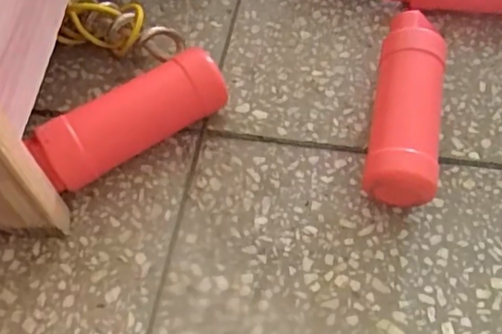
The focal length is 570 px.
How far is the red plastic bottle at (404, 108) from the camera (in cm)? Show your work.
Opposite edges: (414, 10), (397, 207)
Actual size ≈ 15.8 cm
Size in pixels = √((414 − 397)² + (207 − 10)²) = 198 px
Depth = focal length × actual size ÷ size in pixels = 570 × 15.8 ÷ 198 = 45.5 cm
